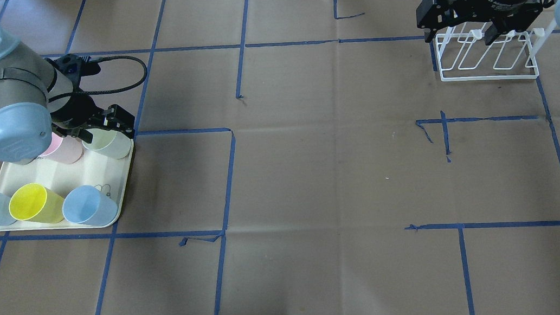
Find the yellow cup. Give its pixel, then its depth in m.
(30, 201), 0.801 m
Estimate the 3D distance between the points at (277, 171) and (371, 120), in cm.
24.6
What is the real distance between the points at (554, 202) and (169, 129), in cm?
87.1
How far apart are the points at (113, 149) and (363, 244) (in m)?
0.58
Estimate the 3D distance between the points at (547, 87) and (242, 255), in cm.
79.1
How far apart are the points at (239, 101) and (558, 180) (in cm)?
73.7
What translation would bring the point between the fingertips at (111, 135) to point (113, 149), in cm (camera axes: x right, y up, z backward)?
-1.4, -3.1, -3.1
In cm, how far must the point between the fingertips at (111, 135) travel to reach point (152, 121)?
12.3
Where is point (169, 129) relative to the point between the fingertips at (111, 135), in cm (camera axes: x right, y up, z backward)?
8.0, 1.4, -10.5
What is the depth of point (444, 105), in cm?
89.2
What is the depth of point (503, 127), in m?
0.86
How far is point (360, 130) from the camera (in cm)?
87.4
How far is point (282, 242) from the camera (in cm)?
77.9
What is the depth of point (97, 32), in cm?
104.2
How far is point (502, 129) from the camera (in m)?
0.86
